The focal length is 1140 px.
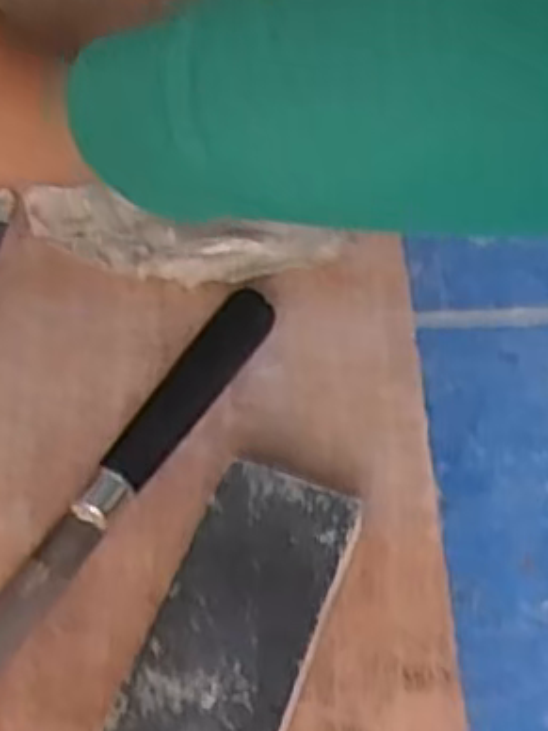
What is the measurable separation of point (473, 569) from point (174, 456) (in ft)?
2.423

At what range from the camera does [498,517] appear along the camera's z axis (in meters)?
1.203

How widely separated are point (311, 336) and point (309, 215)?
0.409 feet

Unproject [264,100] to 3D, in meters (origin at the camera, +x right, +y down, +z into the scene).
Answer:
(-0.003, -0.087, 0.376)

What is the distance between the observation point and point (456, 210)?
36.1 cm

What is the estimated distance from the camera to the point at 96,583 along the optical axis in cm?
44.2

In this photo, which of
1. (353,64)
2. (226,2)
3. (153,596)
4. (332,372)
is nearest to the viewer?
(353,64)

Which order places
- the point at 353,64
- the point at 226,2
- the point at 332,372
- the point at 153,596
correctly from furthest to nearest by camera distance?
1. the point at 332,372
2. the point at 153,596
3. the point at 226,2
4. the point at 353,64

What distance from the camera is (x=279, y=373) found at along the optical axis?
0.508 m

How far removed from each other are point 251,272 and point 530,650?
694mm

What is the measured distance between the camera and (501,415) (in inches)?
50.60

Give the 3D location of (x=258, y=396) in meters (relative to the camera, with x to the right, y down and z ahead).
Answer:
(-0.007, 0.014, 0.501)

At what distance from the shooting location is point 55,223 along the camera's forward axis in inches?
21.78

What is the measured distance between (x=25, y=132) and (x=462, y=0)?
0.615 feet

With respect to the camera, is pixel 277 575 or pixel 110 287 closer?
pixel 277 575

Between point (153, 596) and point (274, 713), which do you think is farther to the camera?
point (153, 596)

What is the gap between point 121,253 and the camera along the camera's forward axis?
540 mm

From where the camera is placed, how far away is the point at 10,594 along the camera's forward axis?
42.5cm

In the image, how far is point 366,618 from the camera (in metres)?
0.440

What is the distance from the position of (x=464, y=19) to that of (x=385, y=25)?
0.031 m

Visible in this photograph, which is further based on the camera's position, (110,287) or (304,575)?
(110,287)

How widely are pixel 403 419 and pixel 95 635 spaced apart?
16.1 cm

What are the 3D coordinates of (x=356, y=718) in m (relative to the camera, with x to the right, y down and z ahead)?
(0.030, 0.128, 0.413)
